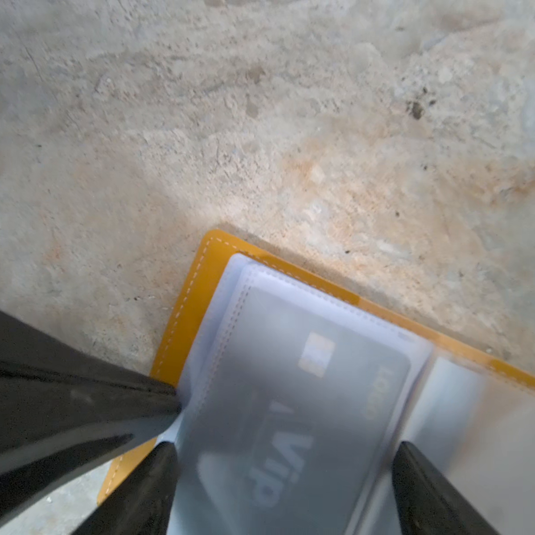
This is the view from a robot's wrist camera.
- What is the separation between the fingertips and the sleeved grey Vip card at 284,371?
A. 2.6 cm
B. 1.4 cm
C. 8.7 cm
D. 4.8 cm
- A
